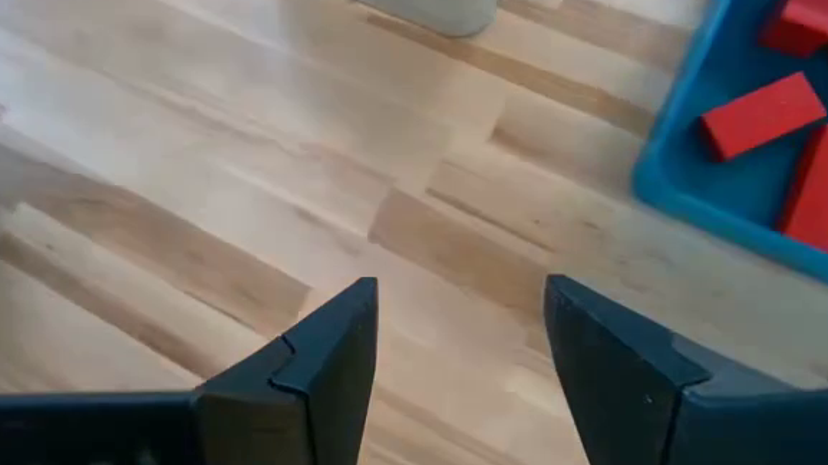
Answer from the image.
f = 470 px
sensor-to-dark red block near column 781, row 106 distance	11 inches
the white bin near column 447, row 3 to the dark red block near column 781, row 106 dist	8 inches
